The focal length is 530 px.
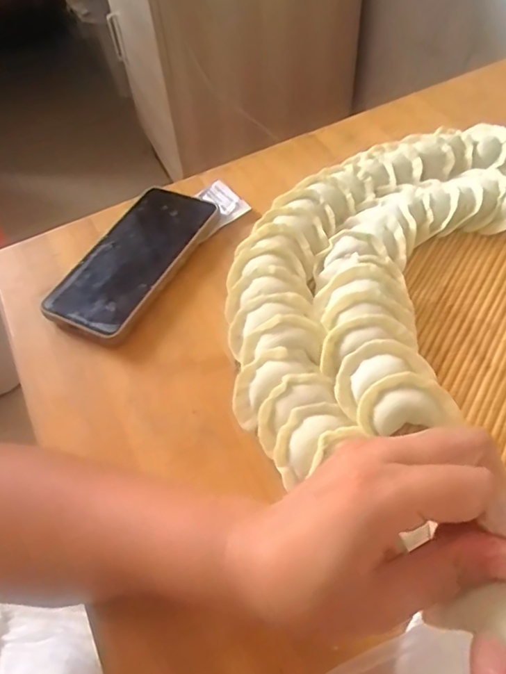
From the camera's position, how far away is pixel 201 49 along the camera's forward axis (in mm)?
967

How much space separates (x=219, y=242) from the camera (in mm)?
467

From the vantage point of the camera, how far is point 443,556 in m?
0.192

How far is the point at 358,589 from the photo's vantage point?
0.628 ft

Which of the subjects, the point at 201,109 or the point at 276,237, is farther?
the point at 201,109

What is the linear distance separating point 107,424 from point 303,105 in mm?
863

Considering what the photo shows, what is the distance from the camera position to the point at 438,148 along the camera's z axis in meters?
0.474

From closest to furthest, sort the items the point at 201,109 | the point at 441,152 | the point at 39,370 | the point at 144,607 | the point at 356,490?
the point at 356,490 → the point at 144,607 → the point at 39,370 → the point at 441,152 → the point at 201,109

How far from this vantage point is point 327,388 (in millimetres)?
347

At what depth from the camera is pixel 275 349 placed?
357 millimetres

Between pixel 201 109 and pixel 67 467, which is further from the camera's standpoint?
pixel 201 109

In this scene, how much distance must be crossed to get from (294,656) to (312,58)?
3.250 ft

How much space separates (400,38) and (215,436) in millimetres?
918

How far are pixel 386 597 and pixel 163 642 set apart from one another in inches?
6.00

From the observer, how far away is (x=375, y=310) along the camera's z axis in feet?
1.196

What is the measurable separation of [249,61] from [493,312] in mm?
786

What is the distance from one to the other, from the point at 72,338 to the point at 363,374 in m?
0.224

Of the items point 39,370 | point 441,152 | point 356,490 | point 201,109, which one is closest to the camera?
point 356,490

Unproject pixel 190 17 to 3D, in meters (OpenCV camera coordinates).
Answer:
(-0.107, -0.549, 0.916)

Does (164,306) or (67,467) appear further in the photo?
(164,306)

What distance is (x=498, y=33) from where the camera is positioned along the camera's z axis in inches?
32.70

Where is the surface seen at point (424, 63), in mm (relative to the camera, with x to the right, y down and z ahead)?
(308, -492, 958)

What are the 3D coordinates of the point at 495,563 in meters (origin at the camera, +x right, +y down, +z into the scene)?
(0.084, 0.079, 0.186)
